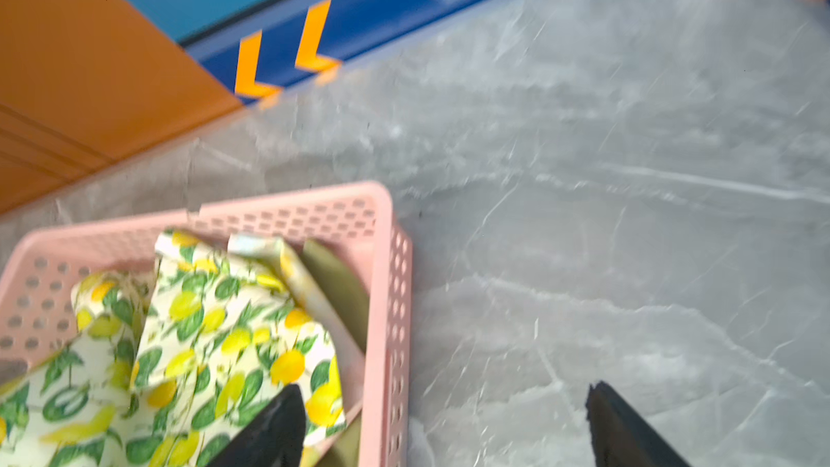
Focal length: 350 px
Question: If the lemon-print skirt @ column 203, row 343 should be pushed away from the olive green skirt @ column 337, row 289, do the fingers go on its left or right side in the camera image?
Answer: right

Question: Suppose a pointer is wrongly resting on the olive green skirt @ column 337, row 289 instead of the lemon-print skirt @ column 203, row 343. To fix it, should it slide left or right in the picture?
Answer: left

